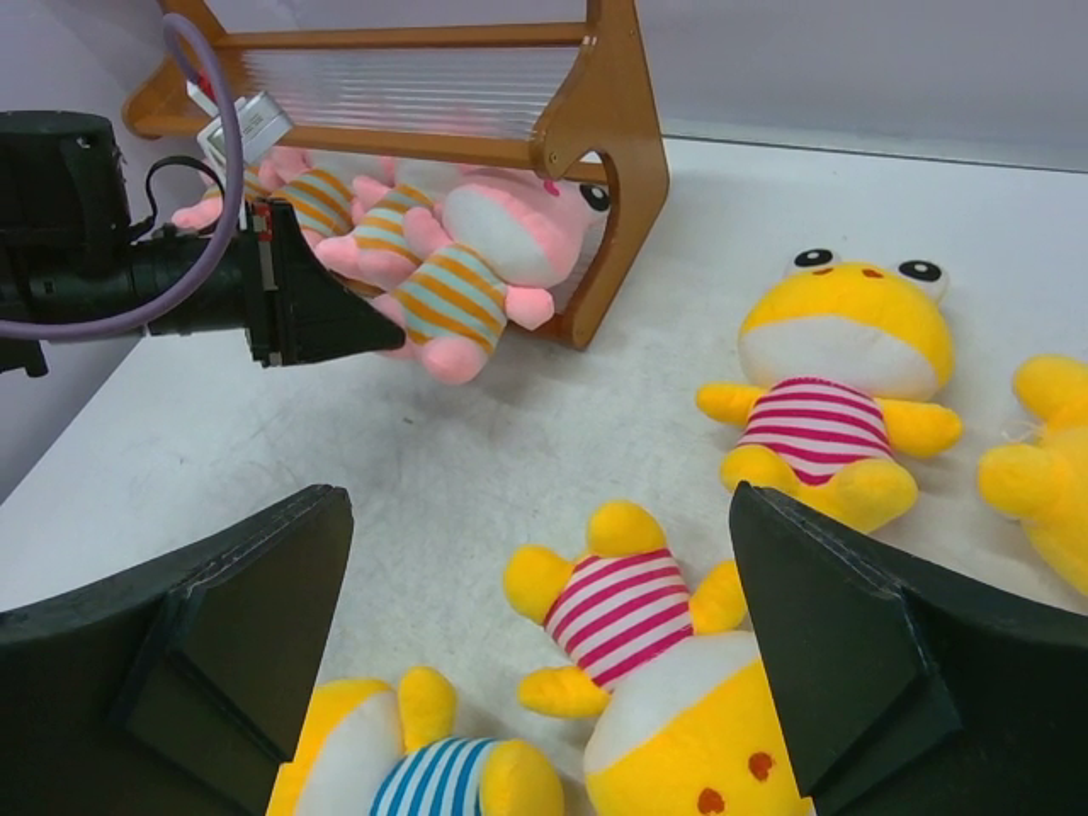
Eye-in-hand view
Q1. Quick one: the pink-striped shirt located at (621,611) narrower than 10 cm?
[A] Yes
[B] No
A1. A

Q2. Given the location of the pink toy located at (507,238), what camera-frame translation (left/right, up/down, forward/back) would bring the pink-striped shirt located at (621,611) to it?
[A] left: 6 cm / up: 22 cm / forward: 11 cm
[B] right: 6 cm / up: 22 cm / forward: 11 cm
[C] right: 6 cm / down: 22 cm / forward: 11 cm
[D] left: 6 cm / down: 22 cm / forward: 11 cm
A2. A

